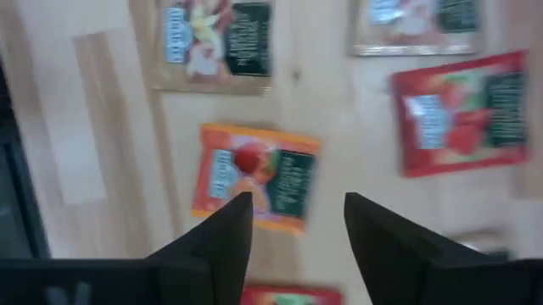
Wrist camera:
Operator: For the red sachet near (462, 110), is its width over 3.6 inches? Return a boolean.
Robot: False
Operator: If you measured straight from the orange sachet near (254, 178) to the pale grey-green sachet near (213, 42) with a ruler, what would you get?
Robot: 3.5 inches.
